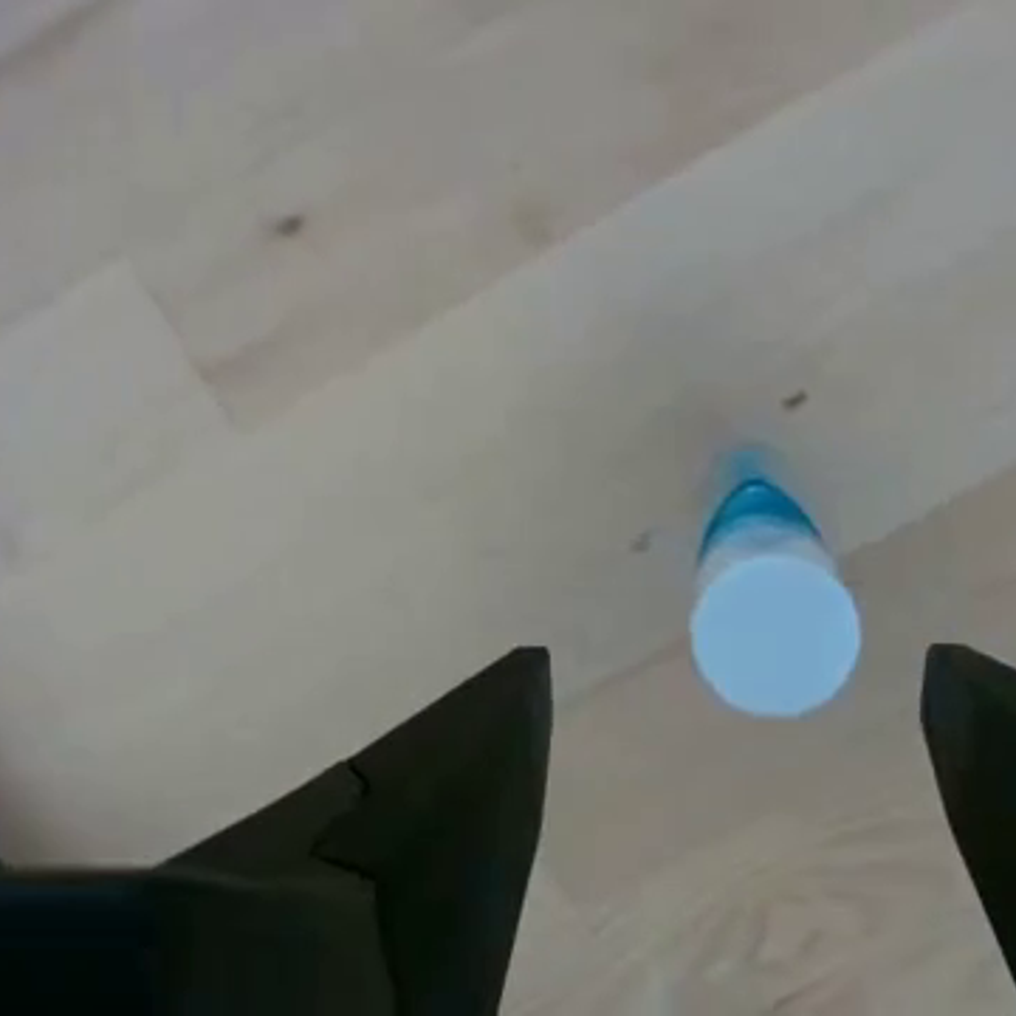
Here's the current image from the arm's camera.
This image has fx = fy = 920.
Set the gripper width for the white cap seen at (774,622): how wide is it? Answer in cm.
2.4cm
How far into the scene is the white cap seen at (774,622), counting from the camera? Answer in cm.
13.2cm
